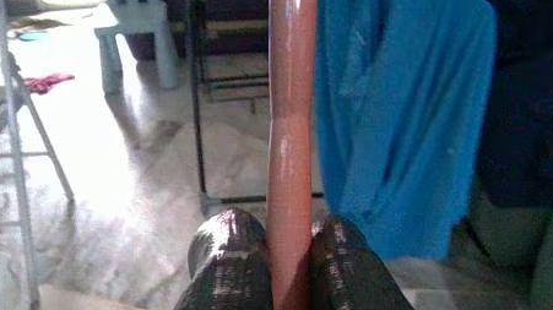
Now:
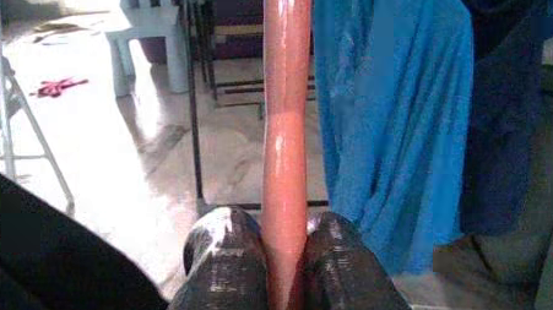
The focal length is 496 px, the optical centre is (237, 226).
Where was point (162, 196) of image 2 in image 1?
[161, 191]
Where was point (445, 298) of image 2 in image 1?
[445, 282]
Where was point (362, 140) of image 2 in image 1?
[376, 132]
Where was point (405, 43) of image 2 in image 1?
[421, 40]
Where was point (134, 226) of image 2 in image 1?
[137, 221]
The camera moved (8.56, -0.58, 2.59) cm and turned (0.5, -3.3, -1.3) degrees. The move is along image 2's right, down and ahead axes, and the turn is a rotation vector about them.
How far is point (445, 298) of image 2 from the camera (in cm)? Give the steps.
Match in image 1: (445, 282)
Lens distortion: small
With the camera's turn undone = (445, 282) rotated by (-0.5, 3.3, 1.3) degrees = (478, 293)
Disparity in x = 478 - 445 = 33 px
Pixels from centre = 478 - 237 = 241 px
Depth = (focal length · move right - pixels from centre · move ahead) / disparity = (496 · 8.56 - 241 · 2.59) / 33 = (4245.76 - 624.19) / 33 = 3621.57 / 33 = 109.7 cm
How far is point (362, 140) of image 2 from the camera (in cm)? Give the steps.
Match in image 1: (376, 132)
Lens distortion: small
With the camera's turn undone = (376, 132) rotated by (-0.5, 3.3, 1.3) degrees = (409, 138)
Disparity in x = 409 - 362 = 47 px
Pixels from centre = 409 - 237 = 172 px
Depth = (focal length · move right - pixels from centre · move ahead) / disparity = (496 · 8.56 - 172 · 2.59) / 47 = (4245.76 - 445.48) / 47 = 3800.28 / 47 = 80.9 cm
